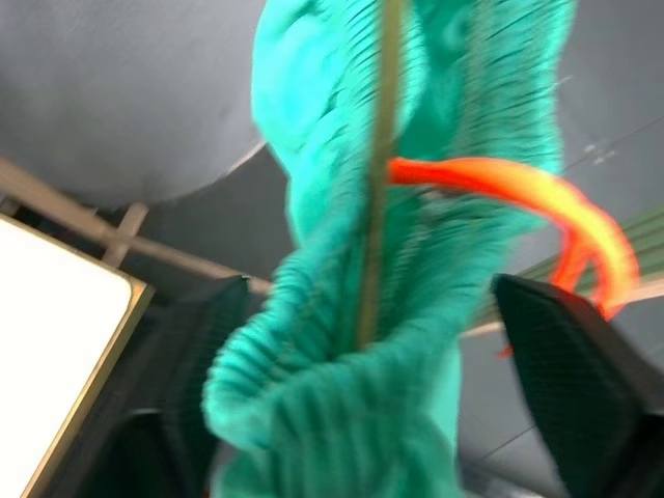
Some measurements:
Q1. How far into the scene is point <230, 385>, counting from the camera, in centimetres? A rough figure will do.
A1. 7

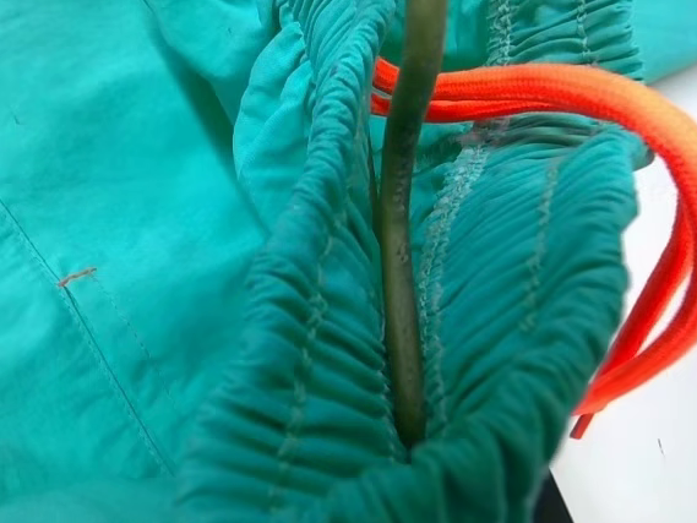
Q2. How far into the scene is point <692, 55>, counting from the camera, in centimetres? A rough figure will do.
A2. 22

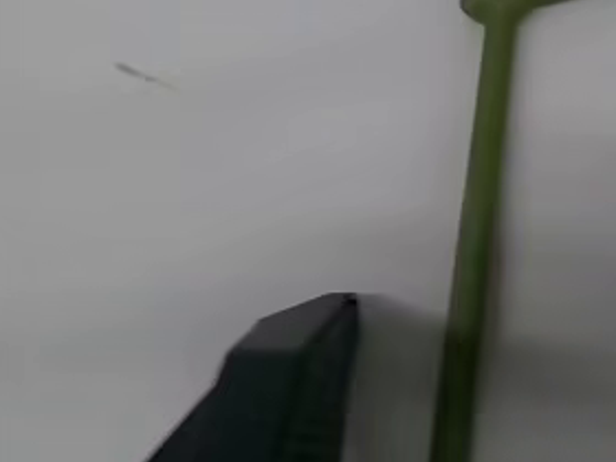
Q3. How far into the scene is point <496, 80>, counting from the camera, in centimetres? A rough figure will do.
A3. 10

